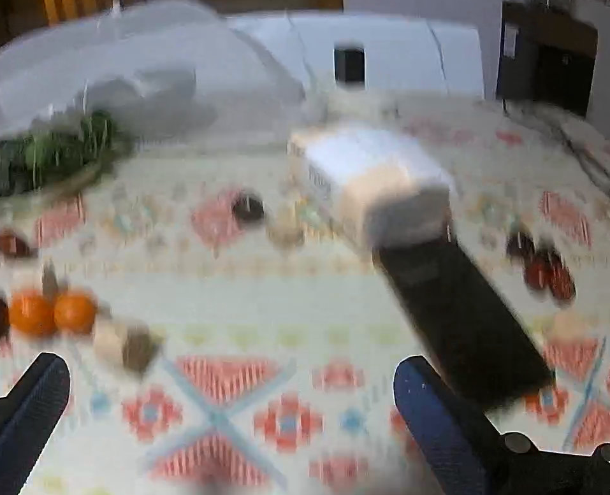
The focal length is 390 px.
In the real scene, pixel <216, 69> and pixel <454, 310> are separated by 403 mm, point to point.
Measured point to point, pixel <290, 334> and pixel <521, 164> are 404 mm apart.
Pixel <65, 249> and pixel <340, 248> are 253 mm apart.
